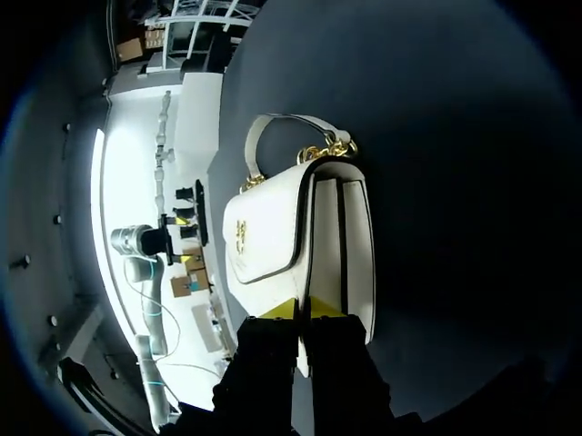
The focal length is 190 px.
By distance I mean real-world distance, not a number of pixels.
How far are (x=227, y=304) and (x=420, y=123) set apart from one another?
0.889 m

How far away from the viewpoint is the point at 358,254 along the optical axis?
0.122 m

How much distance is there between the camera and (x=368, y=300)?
0.390ft

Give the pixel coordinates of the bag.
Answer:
(291, 228)

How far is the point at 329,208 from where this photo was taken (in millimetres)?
120

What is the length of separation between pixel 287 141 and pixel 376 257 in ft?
0.484

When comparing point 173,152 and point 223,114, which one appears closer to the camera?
point 223,114

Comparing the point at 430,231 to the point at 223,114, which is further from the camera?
the point at 223,114

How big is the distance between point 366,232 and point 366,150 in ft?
0.178

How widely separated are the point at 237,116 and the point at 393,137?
0.357 metres

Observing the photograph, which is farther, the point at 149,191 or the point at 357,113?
the point at 149,191

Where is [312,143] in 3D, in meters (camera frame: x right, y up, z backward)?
(0.010, 0.073, -0.159)

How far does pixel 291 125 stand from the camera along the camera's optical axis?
0.184 meters

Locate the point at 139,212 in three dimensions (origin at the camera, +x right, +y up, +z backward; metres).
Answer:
(-2.381, 0.195, -2.093)

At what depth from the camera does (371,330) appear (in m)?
0.117

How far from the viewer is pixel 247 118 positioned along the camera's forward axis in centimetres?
29.2

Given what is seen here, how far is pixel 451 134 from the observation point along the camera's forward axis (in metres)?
0.066

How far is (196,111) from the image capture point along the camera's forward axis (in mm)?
460
